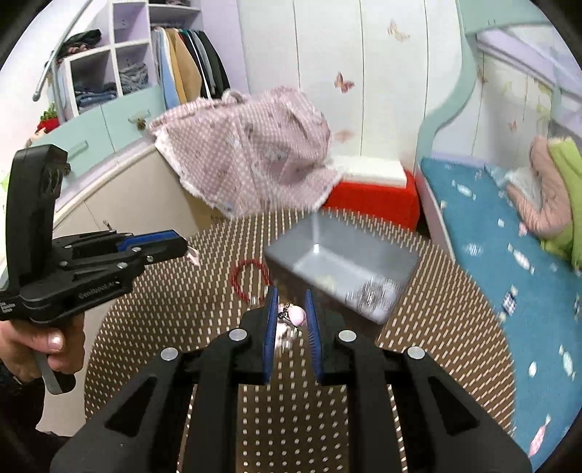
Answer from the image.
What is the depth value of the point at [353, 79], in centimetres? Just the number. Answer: 106
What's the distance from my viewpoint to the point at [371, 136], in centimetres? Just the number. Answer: 127
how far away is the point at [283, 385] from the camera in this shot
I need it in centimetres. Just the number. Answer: 18
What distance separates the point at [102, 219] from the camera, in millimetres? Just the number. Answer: 632
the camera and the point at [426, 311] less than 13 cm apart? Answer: No.
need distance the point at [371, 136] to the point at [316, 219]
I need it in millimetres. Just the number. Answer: 1267
